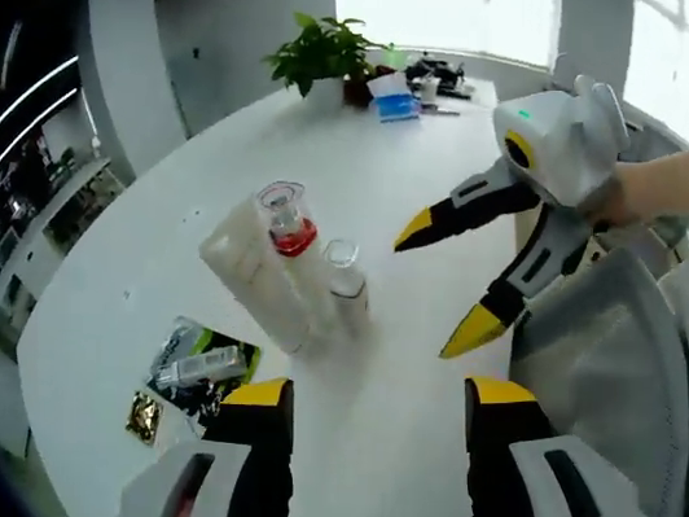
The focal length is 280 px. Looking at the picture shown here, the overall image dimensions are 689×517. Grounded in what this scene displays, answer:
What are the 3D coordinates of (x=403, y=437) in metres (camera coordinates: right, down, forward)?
(0.051, 0.167, 0.212)

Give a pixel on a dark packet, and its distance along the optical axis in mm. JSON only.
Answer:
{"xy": [196, 373], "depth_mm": 247}

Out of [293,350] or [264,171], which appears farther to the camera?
[264,171]

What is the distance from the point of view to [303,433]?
22.6 cm

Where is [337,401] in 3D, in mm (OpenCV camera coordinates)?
(-10, 141, 247)

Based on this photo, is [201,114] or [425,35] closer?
[425,35]

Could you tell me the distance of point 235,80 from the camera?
221.3cm

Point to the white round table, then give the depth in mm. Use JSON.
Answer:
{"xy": [396, 192], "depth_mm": 469}

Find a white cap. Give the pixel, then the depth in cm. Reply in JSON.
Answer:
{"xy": [346, 280], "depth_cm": 22.3}

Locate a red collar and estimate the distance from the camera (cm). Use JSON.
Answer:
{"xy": [292, 228], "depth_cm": 22.0}

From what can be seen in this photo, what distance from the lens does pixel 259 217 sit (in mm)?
185

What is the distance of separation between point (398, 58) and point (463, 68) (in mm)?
703

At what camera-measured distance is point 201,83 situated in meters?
2.279

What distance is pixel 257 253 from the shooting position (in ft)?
0.600

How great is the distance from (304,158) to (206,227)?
27.4cm

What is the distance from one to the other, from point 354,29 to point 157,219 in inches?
83.79

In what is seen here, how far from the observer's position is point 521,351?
0.250 m

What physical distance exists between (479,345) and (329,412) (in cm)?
16.4

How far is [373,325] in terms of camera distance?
30.0cm

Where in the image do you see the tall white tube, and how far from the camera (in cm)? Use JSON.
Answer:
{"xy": [248, 270], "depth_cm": 17.4}

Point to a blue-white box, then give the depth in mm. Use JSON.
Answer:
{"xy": [394, 99], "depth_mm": 698}

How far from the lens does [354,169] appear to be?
543 millimetres

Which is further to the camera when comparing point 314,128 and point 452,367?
point 314,128
